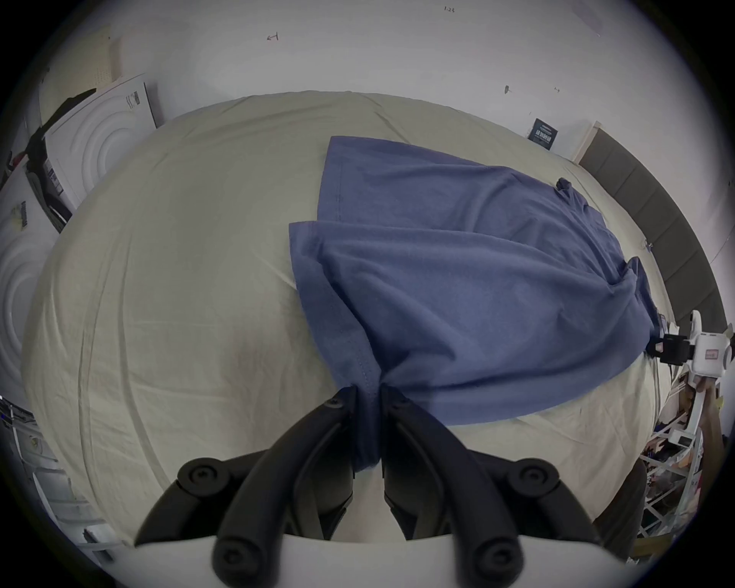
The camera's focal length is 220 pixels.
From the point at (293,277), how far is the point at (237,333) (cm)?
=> ~5.5 centimeters
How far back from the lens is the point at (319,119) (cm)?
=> ~30.6 centimeters
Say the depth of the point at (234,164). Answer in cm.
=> ~21.5 centimeters
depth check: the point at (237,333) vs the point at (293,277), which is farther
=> the point at (293,277)
